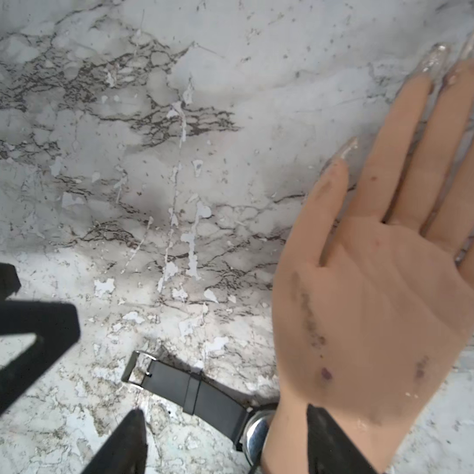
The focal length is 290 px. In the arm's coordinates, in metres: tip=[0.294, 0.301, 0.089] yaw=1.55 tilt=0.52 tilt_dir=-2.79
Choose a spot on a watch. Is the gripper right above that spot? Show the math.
Watch: at (205, 400)
Going straight down, the gripper lands at: (248, 355)
Gap right in the picture ≈ -0.024 m
Gap up in the picture ≈ -0.028 m
Picture right, in the arm's axes = (cos(yaw), sin(yaw)) = (cos(1.55), sin(1.55)) = (0.021, 1.000)
Picture up, in the arm's axes = (-sin(yaw), cos(yaw)) = (-1.000, 0.021)
Move = gap right × picture right + gap up × picture up = -0.024 × (0.021, 1.000) + (-0.028) × (-1.000, 0.021) = (0.027, -0.025) m
Goal = tip + move = (0.294, 0.301) + (0.027, -0.025) = (0.321, 0.276) m
Distance to move = √(0.027² + (-0.025)²) = 0.037 m
Lined up (within 0.02 m)? 0.037 ≥ 0.02, so no
